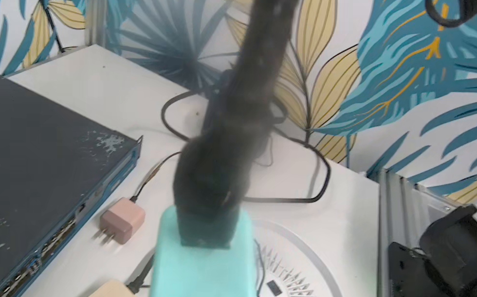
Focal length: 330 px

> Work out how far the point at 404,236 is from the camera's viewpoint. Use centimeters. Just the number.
58.9
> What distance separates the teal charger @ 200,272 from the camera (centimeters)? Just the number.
8.0
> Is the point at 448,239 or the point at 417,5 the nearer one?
point at 448,239
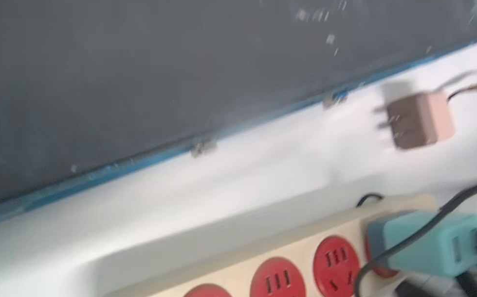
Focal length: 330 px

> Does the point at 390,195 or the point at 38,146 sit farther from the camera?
point at 390,195
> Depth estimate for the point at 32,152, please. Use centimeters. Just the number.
11.8
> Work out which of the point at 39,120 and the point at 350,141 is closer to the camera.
point at 39,120
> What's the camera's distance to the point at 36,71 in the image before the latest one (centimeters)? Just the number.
61.4
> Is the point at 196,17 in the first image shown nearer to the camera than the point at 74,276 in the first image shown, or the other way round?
point at 74,276 in the first image shown
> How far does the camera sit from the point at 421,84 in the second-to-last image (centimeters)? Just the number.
65.2
